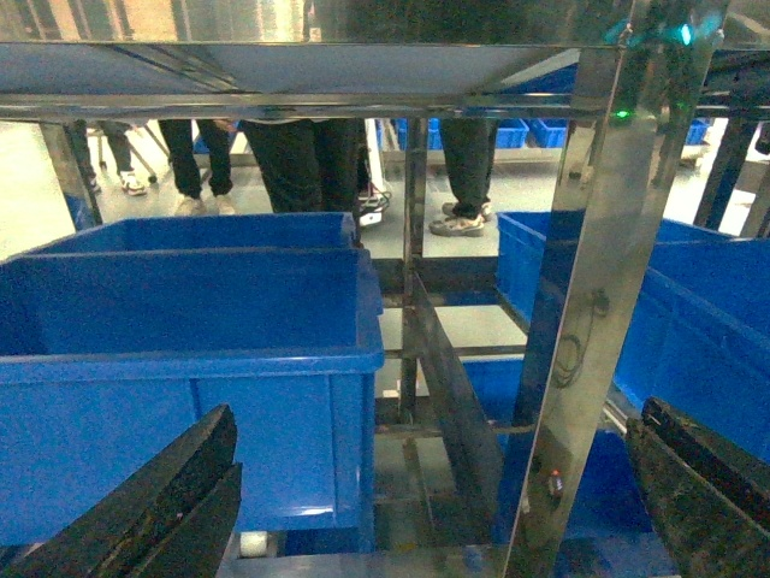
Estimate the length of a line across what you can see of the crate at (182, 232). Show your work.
Physical span ≈ 48.6 cm
Edges: (73, 235), (353, 229)
Span in the image = √((353 - 73)² + (235 - 229)²) = 280 px
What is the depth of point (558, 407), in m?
0.27
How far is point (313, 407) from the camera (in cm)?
36.5
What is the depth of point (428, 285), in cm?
109.5
